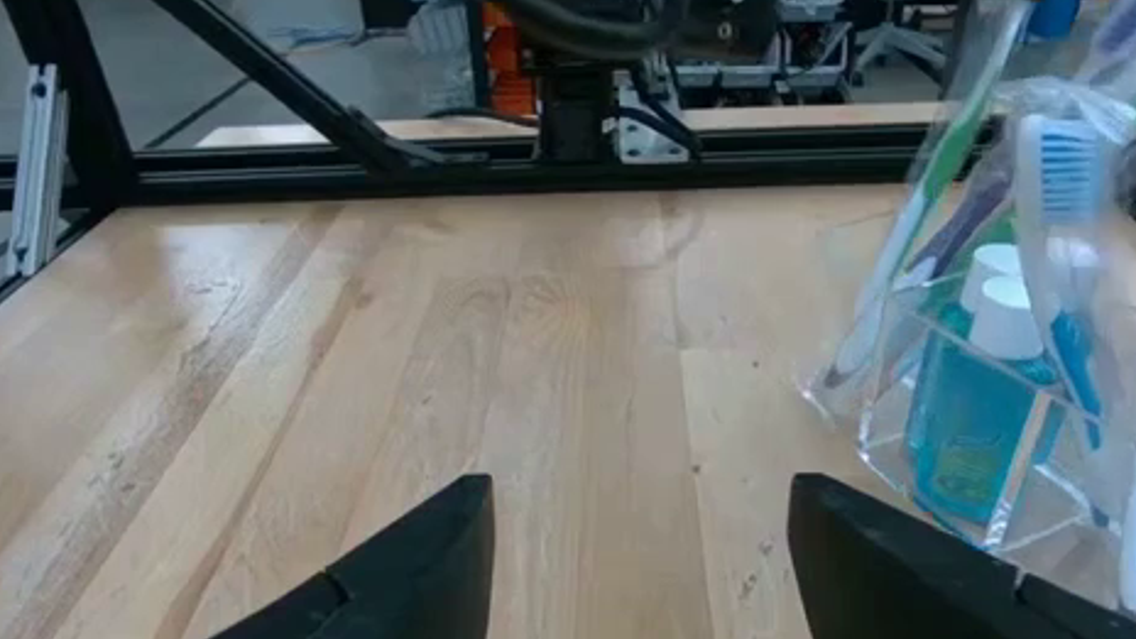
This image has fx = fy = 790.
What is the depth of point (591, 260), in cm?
49.9
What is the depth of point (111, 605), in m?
0.29
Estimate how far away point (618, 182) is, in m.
0.58
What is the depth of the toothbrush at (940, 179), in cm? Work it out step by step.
Physical span ≈ 17.8 cm
Edge pixels: (835, 398), (1026, 1)
Span in pixels = √((1026 − 835)² + (398 − 1)²) = 441 px
Distance = focal length × physical span ÷ span in pixels = 790 × 17.8 ÷ 441 = 31.9 cm
